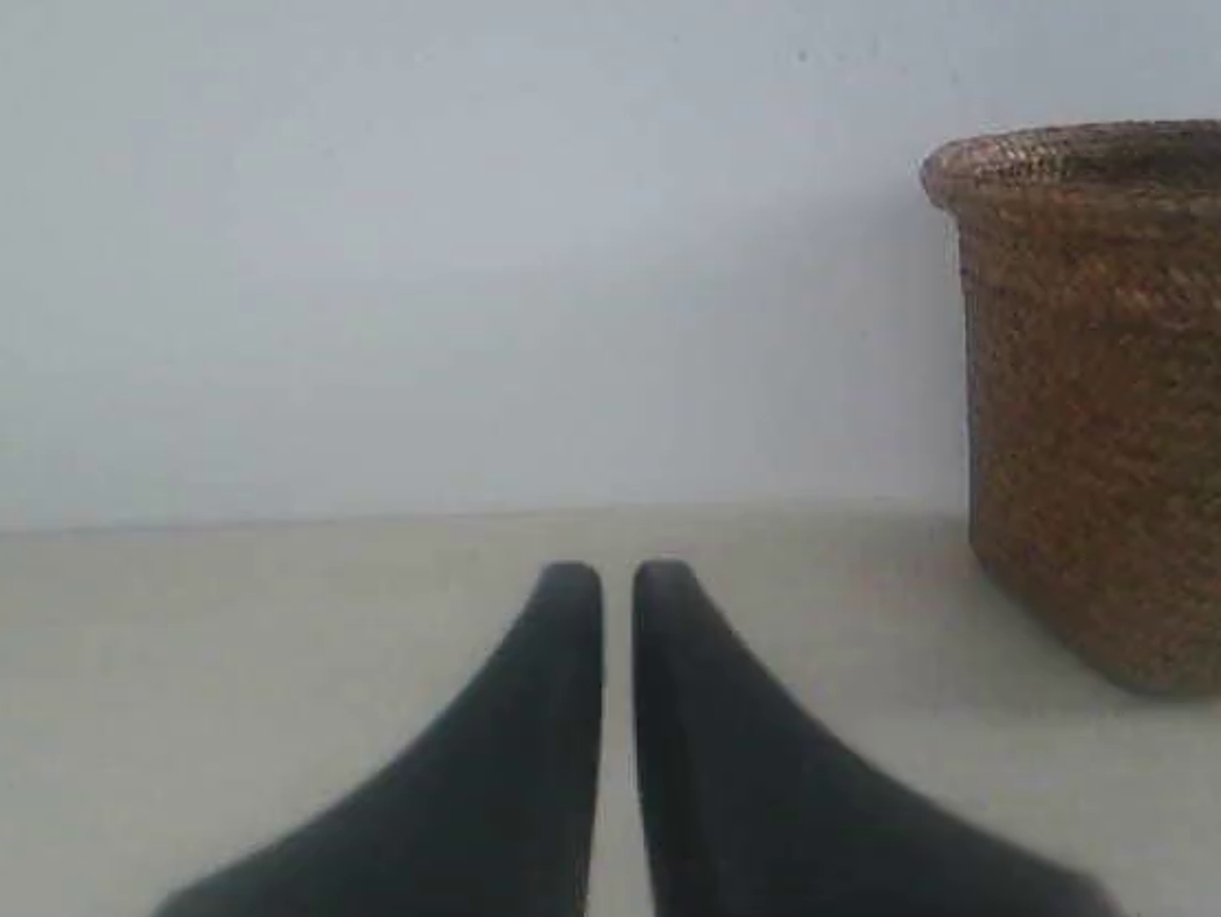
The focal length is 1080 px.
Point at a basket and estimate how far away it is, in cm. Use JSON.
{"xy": [1144, 393], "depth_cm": 46.2}
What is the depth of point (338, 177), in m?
0.639
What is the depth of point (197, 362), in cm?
67.8
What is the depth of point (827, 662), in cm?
54.0
